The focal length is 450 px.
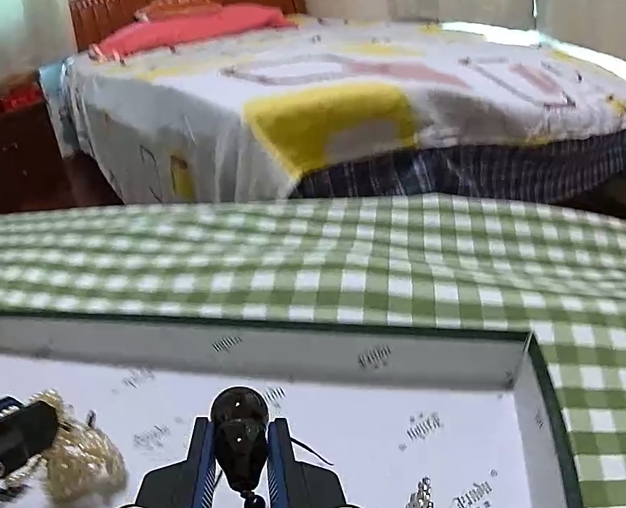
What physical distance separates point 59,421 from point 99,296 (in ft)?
0.542

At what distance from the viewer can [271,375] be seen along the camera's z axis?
220mm

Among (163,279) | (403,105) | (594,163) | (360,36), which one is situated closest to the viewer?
(163,279)

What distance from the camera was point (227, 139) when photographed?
0.480 m

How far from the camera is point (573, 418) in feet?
0.627

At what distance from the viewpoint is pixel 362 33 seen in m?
1.355

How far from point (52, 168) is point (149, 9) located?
93.4 cm

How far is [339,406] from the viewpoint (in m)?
0.204

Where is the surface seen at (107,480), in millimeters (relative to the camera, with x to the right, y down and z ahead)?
(-87, 96, 159)

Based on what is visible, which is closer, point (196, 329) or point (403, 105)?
point (196, 329)

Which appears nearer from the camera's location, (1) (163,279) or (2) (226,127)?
(1) (163,279)

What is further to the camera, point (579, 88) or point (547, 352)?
point (579, 88)

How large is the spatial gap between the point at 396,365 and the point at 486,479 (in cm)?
7.0

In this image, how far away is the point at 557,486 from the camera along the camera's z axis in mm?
137

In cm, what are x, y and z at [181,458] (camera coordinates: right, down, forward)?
(-5.8, 9.1, 18.0)

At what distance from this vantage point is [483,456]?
6.91 inches

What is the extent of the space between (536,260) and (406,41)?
0.965 meters

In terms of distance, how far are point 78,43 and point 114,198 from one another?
3.155ft

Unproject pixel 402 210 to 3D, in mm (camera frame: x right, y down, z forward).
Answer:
(82, -41, 404)

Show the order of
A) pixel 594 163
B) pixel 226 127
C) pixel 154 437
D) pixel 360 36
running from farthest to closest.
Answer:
pixel 360 36
pixel 594 163
pixel 226 127
pixel 154 437

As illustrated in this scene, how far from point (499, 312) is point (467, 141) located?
16.94 inches

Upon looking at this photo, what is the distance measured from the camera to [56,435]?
0.436ft

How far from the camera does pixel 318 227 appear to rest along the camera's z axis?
1.273 feet
